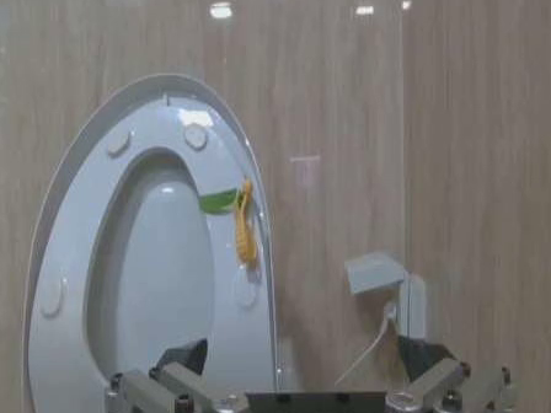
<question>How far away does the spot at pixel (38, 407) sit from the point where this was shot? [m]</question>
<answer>~0.609 meters.</answer>
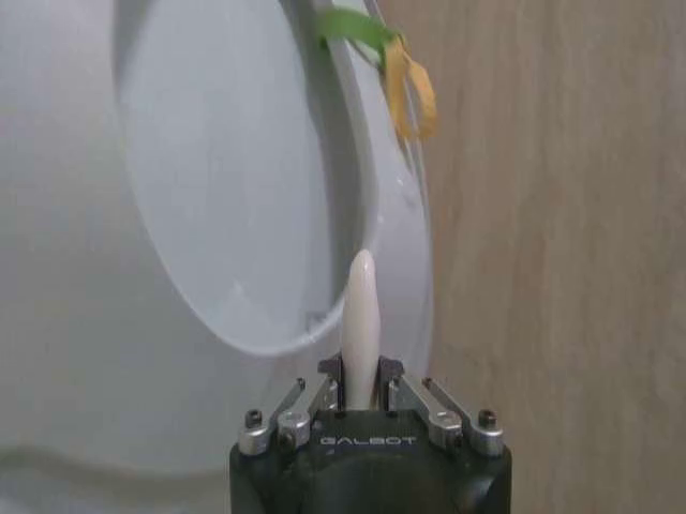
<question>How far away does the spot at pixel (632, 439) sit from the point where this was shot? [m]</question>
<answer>~0.486 meters.</answer>
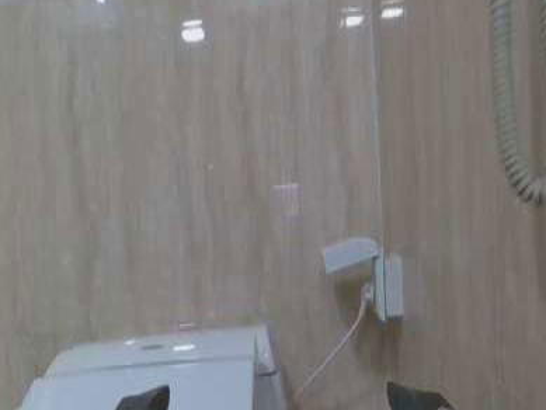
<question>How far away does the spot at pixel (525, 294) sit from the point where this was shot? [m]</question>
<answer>~0.466 meters.</answer>
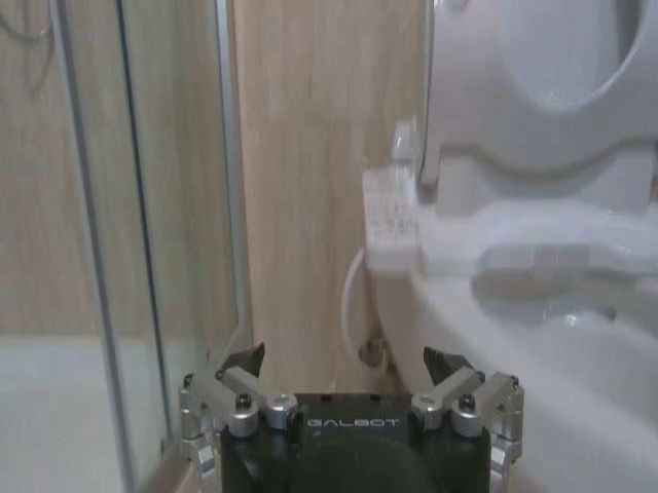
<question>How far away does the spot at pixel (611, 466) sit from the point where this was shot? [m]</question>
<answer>~0.234 meters.</answer>
